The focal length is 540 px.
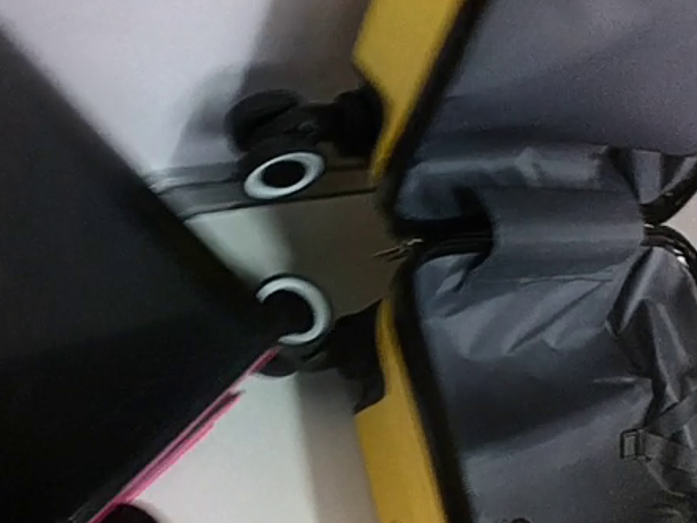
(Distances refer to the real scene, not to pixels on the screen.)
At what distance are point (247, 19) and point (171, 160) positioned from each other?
5.29 inches

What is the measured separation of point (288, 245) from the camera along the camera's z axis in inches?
16.22

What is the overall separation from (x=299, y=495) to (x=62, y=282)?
0.240m

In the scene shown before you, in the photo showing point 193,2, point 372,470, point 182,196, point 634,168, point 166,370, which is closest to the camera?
point 166,370

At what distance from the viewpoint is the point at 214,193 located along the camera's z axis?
40.8 cm

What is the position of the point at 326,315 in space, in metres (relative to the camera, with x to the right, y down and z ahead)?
(-0.014, 0.034, 0.340)

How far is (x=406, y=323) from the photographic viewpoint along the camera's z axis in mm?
288

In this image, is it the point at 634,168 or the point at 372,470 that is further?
the point at 634,168

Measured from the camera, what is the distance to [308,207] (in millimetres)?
439

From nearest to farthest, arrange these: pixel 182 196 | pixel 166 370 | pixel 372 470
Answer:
pixel 166 370, pixel 372 470, pixel 182 196

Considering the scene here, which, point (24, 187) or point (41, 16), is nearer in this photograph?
point (24, 187)

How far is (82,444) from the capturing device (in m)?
0.126

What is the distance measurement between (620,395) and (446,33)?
392mm

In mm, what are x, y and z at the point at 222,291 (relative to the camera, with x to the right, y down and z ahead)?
(-40, 9, 167)

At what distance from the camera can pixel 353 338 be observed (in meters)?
0.344

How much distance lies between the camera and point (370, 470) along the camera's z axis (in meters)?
0.336

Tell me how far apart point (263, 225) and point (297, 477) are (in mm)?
190

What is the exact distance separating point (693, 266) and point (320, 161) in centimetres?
40.9

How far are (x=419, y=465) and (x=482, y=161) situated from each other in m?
0.219

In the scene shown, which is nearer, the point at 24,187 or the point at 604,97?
the point at 24,187

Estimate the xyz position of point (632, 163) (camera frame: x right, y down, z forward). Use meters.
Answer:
(0.292, -0.101, 0.498)

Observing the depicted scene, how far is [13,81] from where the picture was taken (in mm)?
164

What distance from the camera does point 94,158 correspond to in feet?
0.544
